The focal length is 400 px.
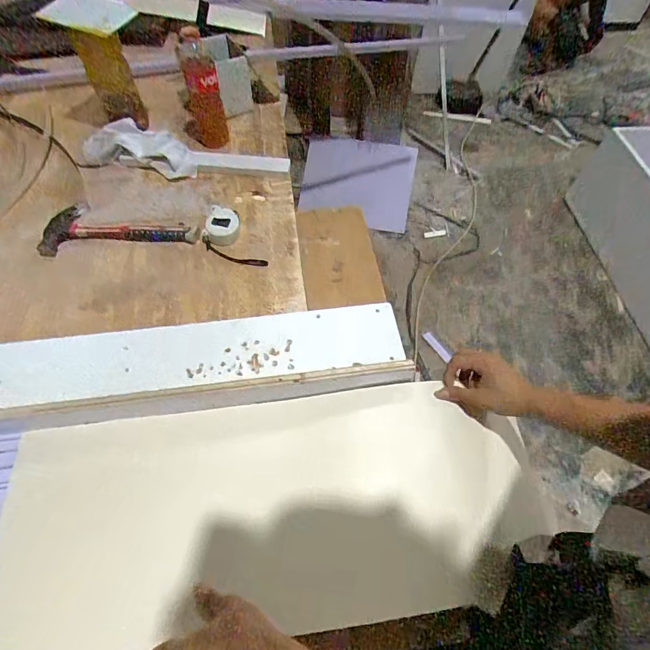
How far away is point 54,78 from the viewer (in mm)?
1091

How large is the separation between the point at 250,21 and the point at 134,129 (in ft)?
2.205

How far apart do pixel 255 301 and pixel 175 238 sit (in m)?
0.216

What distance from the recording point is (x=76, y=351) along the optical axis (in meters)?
0.624

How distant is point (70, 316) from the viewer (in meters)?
0.673

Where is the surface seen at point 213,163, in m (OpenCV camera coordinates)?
(-0.239, -0.346, 0.860)

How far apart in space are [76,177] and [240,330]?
1.818ft

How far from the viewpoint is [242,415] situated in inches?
23.04

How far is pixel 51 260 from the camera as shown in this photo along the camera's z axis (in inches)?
29.76

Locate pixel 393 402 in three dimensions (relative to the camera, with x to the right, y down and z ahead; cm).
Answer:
(10.2, 11.6, 60.0)

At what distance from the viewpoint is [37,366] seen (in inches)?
24.17

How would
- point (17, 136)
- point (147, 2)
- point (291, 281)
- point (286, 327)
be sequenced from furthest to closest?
point (147, 2)
point (17, 136)
point (291, 281)
point (286, 327)

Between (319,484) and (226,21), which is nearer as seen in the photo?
(319,484)

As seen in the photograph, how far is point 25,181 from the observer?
848 millimetres

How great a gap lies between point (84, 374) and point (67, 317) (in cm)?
12.9

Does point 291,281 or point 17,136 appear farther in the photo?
point 17,136

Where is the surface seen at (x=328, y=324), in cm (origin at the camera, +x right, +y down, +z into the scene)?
(0.6, -0.2, 65.8)

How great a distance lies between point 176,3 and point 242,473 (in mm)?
1604

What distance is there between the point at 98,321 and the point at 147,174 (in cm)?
37.8

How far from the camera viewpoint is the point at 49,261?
75.5 centimetres

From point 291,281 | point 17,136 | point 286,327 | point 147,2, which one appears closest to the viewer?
point 286,327

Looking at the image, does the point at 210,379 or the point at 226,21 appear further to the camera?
the point at 226,21

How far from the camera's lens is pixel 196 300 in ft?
2.276
